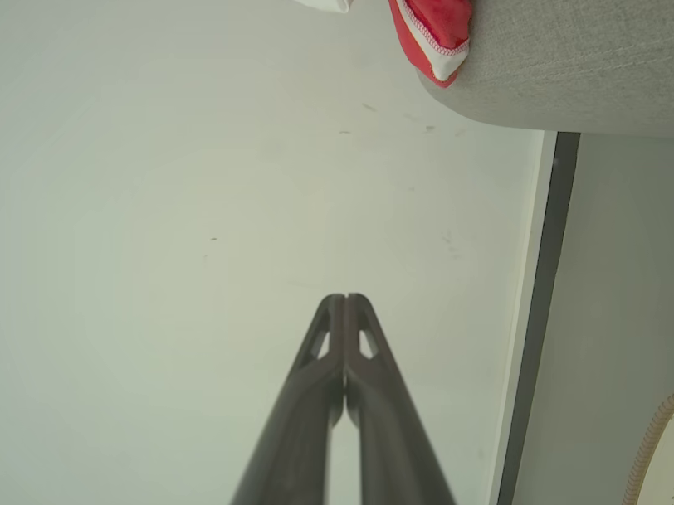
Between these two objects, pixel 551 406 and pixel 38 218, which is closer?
pixel 38 218

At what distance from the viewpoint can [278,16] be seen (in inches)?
21.84

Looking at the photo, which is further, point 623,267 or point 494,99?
point 623,267

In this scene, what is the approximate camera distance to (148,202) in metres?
0.623

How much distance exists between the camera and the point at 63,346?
687mm

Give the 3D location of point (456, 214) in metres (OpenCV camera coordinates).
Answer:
(0.192, -0.062, 0.655)

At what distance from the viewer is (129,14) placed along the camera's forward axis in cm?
54.5

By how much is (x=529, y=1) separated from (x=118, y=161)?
0.563 m

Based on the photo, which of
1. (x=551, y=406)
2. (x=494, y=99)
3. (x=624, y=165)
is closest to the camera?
(x=494, y=99)

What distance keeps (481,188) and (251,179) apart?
0.358 m

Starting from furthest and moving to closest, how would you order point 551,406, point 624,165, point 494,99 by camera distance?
point 551,406 → point 624,165 → point 494,99

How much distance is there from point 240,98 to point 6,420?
71.5 cm

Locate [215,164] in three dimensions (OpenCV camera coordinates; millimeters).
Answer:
(-176, -127, 611)

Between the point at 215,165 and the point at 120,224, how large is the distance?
0.566 ft

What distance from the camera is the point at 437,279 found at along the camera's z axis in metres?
0.691

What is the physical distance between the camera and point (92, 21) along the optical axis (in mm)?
545

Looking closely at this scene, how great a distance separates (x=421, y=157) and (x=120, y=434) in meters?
0.740

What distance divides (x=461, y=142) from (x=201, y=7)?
0.393 m

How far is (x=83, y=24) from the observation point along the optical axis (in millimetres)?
545

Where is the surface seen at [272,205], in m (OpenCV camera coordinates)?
(-0.099, -0.072, 0.635)

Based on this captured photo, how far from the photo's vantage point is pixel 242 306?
68.7 centimetres

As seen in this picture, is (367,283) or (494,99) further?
(367,283)

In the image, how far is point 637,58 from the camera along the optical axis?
0.567 feet
